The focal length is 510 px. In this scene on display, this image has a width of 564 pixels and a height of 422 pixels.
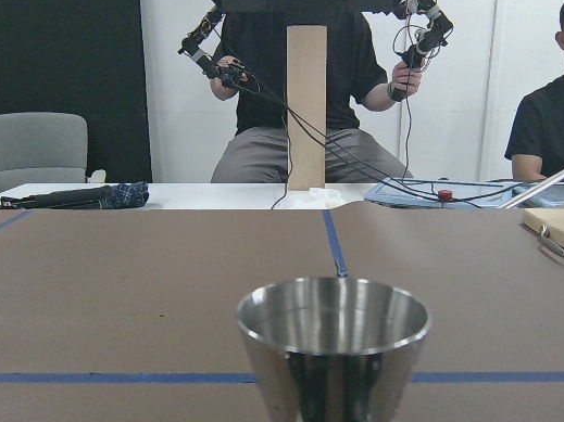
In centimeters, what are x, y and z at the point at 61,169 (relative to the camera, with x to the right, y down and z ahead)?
(-98.7, -18.4, 228.4)

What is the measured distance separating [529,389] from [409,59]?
1088 mm

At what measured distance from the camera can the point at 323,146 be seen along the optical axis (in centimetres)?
126.8

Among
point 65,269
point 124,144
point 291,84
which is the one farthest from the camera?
point 124,144

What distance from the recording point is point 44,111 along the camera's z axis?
2.321 m

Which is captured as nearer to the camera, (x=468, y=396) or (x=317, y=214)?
(x=468, y=396)

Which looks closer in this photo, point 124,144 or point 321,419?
point 321,419

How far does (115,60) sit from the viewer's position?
2311 millimetres

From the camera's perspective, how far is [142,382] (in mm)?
299

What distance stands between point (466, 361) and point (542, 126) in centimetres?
160.9

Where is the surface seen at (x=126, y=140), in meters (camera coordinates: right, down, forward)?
(-0.726, -0.330, 2.386)

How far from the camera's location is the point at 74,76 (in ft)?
7.557

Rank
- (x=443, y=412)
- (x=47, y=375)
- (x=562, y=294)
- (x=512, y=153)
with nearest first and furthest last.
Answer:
1. (x=443, y=412)
2. (x=47, y=375)
3. (x=562, y=294)
4. (x=512, y=153)

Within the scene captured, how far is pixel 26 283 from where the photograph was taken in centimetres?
44.8

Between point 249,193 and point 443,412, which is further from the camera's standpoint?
point 249,193

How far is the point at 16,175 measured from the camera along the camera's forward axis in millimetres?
2217

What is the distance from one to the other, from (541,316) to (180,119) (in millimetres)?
2295

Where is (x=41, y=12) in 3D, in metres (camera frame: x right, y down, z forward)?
(-1.044, -0.865, 2.235)

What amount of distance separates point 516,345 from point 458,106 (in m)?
2.373

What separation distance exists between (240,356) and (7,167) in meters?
2.251

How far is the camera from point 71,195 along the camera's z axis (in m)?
1.013

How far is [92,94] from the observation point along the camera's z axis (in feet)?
7.640

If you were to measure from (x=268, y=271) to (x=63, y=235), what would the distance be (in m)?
0.269
